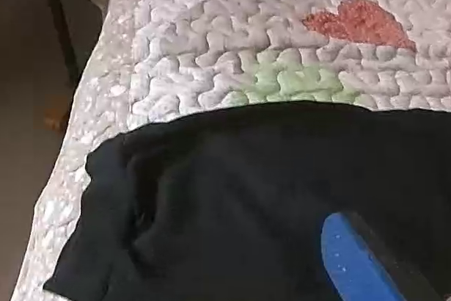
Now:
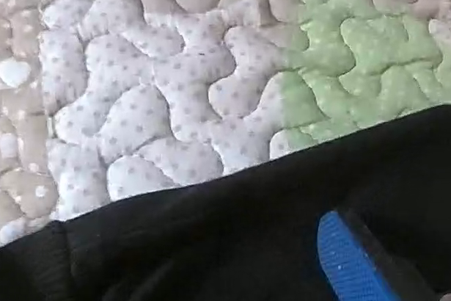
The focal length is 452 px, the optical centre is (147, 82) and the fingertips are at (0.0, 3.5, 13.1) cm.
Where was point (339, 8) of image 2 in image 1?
[278, 66]
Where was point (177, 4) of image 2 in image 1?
[196, 63]
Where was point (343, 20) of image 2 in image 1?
[279, 71]
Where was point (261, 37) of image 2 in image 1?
[232, 78]
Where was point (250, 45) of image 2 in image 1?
[225, 81]
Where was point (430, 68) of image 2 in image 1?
[329, 94]
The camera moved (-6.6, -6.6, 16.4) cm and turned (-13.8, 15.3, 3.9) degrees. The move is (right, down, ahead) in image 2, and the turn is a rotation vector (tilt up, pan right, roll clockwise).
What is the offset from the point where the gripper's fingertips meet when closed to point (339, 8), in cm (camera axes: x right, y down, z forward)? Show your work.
Match in image 1: (278, 66)
Lens distortion: large, but it has little effect on this depth
Corrected for the turn = (278, 66) rotated by (13.8, -15.3, -3.9) degrees = (151, -49)
Shift in x = 151 - 339 = -188 px
Pixels from centre = 151 - 147 = 4 px
Depth = (focal length * move right - pixels from centre * move ahead) / shift = (452 * (-6.6) - 4 * 16.4) / (-188) = (-2983.2 - 65.6) / (-188) = -3048.8 / (-188) = 16.2 cm
Right of the camera: about 7.4 cm
Down from the camera: about -2.9 cm
Offset = (right, down, depth) - fingertips = (7.4, -2.9, 16.2) - (0.0, 3.5, 13.1) = (7.4, -6.4, 3.1) cm
Is that point where the fingertips would close? no
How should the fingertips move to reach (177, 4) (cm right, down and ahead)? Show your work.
Match in image 1: (196, 63)
Lens distortion: small
Corrected for the turn = (196, 63) rotated by (13.8, -15.3, -3.9) degrees = (68, -50)
Shift in x = 68 - 177 = -109 px
Pixels from centre = 68 - 147 = -79 px
Depth = (focal length * move right - pixels from centre * move ahead) / shift = (452 * (-6.6) - (-79) * 16.4) / (-109) = (-2983.2 - (-1295.6)) / (-109) = -1687.6 / (-109) = 15.5 cm
Right of the camera = (x - centre x) * depth / focal length = (177 - 147) * 15.5 / 452 = 1.0 cm
Down from the camera = (y - centre y) * depth / focal length = (4 - 82) * 15.5 / 452 = -2.7 cm
Offset = (right, down, depth) - fingertips = (1.0, -2.7, 15.5) - (0.0, 3.5, 13.1) = (1.0, -6.2, 2.4) cm
Is that point where the fingertips would close? no
